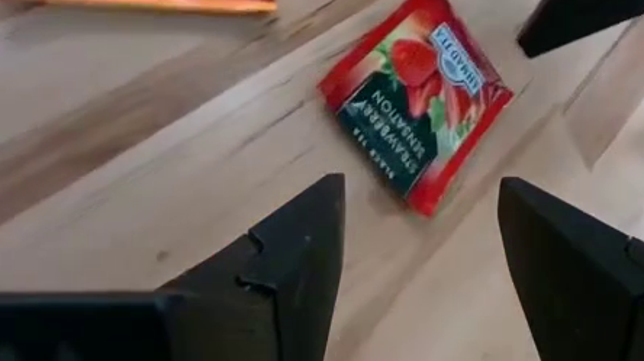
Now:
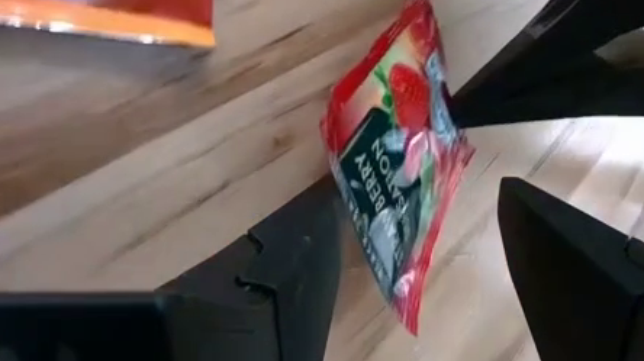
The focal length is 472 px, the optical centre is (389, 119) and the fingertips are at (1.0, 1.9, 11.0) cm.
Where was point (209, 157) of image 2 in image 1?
[288, 85]
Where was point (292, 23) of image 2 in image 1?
out of view
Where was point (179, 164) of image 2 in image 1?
[269, 90]
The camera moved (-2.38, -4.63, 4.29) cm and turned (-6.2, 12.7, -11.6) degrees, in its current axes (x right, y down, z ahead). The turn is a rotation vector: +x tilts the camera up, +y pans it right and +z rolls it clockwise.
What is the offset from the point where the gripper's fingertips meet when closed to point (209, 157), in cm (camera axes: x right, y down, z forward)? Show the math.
In image 1: (288, 85)
Lens distortion: small
Corrected for the turn = (288, 85) rotated by (6.2, -12.7, 11.6) degrees = (185, -4)
Shift in y = -4 - 157 = -161 px
Pixels from centre = -4 - 119 = -123 px
Depth = (focal length · move down - pixels from centre · move ahead) / shift = (472 · (-4.63) - (-123) · 4.29) / (-161) = (-2185.36 - (-527.67)) / (-161) = -1657.69 / (-161) = 10.3 cm
Right of the camera = (x - centre x) · depth / focal length = (209 - 389) · 10.3 / 472 = -3.9 cm
Down from the camera = (y - centre y) · depth / focal length = (157 - 119) · 10.3 / 472 = 0.8 cm
From the fingertips = (right, down, depth) - fingertips = (-3.9, 0.8, 10.3) - (1.0, 1.9, 11.0) = (-4.9, -1.1, -0.7) cm
If I closed now, would that point be between the fingertips? maybe
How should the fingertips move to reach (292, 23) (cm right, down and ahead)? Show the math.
In image 1: out of view, so can't triangulate
Estimated depth ≈ 11.3 cm
Right of the camera = (x - centre x) · depth / focal length = (292 - 389) · 11.3 / 472 = -2.3 cm
Down from the camera = (y - centre y) · depth / focal length = (23 - 119) · 11.3 / 472 = -2.3 cm
From the fingertips = (right, down, depth) - fingertips = (-2.3, -2.3, 11.3) - (1.0, 1.9, 11.0) = (-3.3, -4.2, 0.3) cm
If I closed now, would that point be between the fingertips? no
